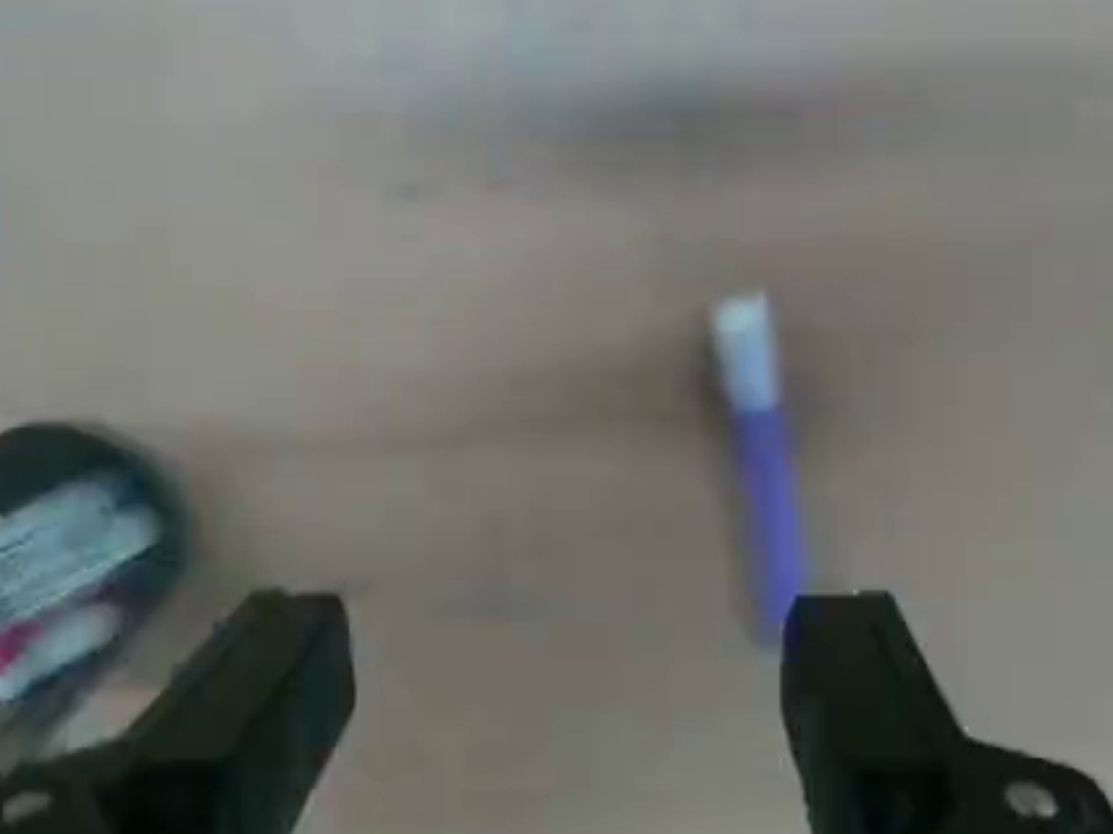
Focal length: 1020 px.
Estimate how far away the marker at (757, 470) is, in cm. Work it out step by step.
Real span ≈ 2.1 cm
Edge pixels: (735, 474), (797, 464)
Apparent span = √((797 − 735)² + (474 − 464)²) = 63 px
Depth = focal length × real span ÷ apparent span = 1020 × 2.1 ÷ 63 = 34.0 cm
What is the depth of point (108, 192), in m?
0.319
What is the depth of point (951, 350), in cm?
33.2
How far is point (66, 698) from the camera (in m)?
0.334
